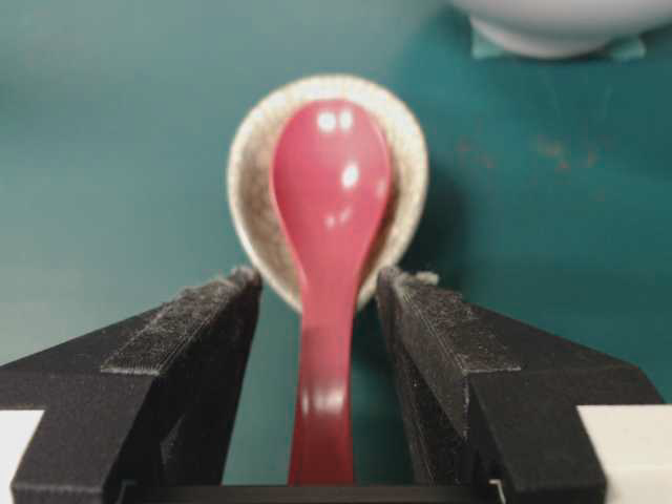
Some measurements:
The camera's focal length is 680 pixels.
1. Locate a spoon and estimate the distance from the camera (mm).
<327, 264>, 192 millimetres
